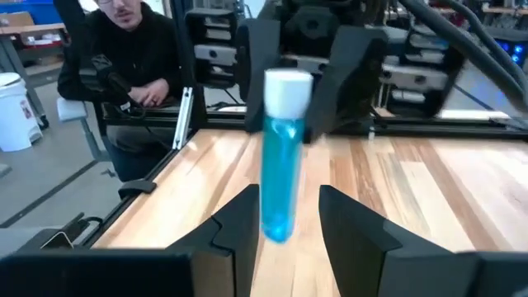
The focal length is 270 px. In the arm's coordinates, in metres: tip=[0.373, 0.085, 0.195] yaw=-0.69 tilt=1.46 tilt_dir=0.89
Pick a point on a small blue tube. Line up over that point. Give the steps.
Small blue tube: at (280, 176)
Going straight down, the gripper lands: below the image
Offset right in the image ≈ -0.003 m
Offset up in the image ≈ 0.025 m
Image right, in the arm's axes = (cos(yaw), sin(yaw)) = (cos(-0.69), sin(-0.69)) = (0.771, -0.637)
Image up, in the arm's axes = (-sin(yaw), cos(yaw)) = (0.637, 0.771)
Move = offset right × image right + offset up × image up = -0.003 × (0.771, -0.637) + 0.025 × (0.637, 0.771) = (0.014, 0.021) m
Goal = tip + move = (0.373, 0.085) + (0.014, 0.021) = (0.387, 0.106) m
Distance to move = √(0.014² + 0.021²) = 0.025 m
Lined up before the move (within 0.02 m)? 0.025 ≥ 0.02, so no
